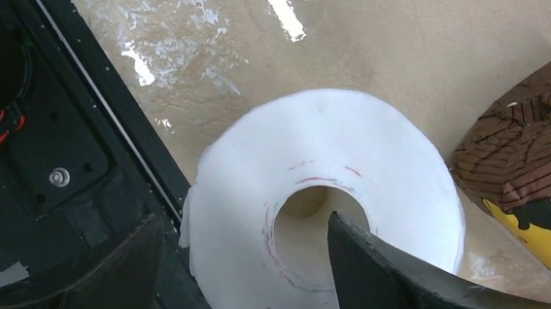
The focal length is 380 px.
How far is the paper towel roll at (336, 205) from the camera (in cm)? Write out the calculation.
Real size ≈ 10.9 cm
Opposite edges: (213, 307), (424, 134)
Size in the image = √((424 - 213)² + (307 - 134)²) = 273 px
Depth = focal length · real size / size in the image = 380 · 10.9 / 273 = 15.2 cm
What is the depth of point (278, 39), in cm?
25.0
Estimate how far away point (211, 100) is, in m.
0.26
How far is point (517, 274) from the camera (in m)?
0.26
